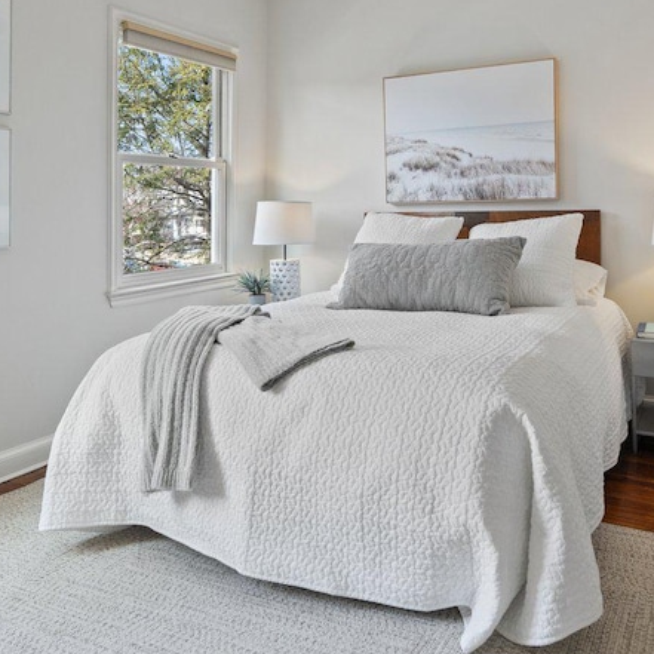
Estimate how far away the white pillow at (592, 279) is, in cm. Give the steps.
Endpoints: (591, 262), (591, 306)
True size ≈ 21.2 cm
Apparent size = 306 - 262 = 44 px
Focal length ≈ 720 px
Distance = focal length × true size / apparent size = 720 × 21.2 / 44 = 346.9 cm
